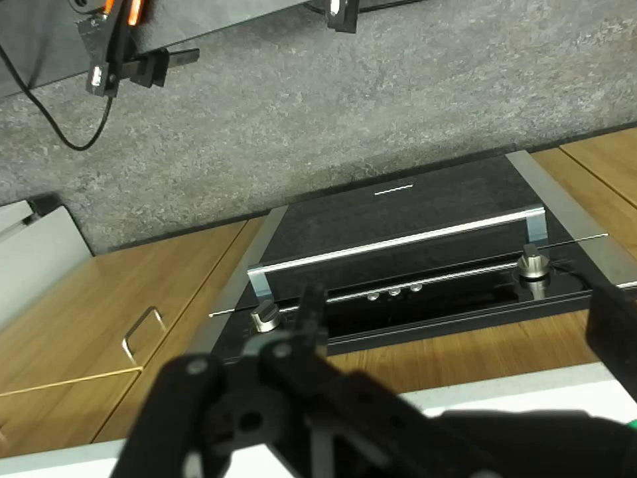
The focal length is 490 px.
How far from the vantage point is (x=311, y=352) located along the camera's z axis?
117 mm

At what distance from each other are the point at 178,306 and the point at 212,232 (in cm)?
41.2

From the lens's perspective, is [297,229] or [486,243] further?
[297,229]

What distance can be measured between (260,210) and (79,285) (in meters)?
0.48

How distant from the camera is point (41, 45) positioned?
558 mm

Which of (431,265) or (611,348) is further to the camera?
(431,265)

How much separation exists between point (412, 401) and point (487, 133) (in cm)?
87.8

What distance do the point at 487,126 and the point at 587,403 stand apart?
0.86 m

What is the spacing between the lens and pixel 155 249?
4.313 feet

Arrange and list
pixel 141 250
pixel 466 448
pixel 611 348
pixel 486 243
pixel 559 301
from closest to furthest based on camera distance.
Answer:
pixel 466 448, pixel 611 348, pixel 559 301, pixel 486 243, pixel 141 250

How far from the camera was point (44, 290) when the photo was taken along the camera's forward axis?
130.2 cm

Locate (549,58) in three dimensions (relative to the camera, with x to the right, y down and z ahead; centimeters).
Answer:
(52.5, -41.0, 106.5)

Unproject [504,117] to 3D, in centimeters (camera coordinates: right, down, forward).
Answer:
(44.9, -29.3, 114.1)

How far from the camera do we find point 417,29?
3.622ft

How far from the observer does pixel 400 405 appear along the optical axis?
0.292 ft

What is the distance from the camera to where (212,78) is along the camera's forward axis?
125.8 centimetres

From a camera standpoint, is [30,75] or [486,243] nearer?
[30,75]

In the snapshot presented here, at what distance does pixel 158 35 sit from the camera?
0.52 metres

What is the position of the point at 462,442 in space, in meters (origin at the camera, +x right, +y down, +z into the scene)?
(0.023, 0.033, 0.077)

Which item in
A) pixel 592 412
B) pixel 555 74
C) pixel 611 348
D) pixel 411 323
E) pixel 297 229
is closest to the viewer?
pixel 611 348

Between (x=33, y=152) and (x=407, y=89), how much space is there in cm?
104.7

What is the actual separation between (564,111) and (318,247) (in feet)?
2.39

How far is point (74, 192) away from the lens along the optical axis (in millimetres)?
1468
